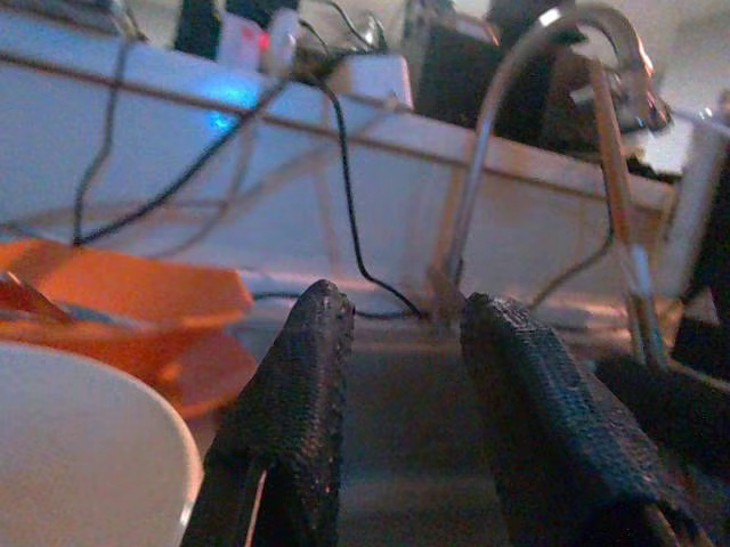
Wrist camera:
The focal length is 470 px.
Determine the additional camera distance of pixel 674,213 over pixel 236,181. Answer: 5.3 inches
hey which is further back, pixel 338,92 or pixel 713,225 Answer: pixel 713,225
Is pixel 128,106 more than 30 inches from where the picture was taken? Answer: no
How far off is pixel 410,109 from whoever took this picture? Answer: 19.0 inches
